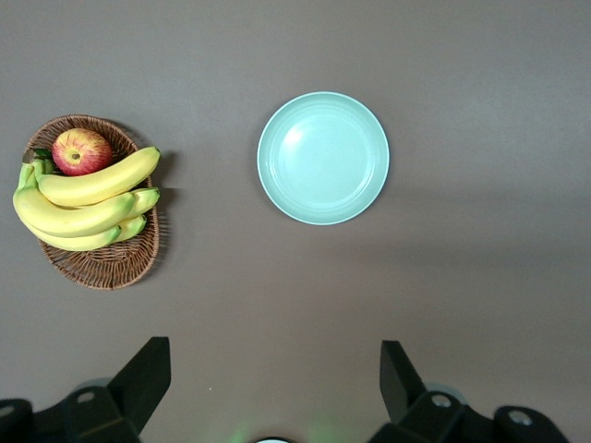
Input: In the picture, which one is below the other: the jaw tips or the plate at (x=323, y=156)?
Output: The jaw tips
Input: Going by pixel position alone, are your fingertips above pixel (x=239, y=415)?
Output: Yes
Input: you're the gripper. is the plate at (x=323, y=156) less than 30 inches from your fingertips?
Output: Yes
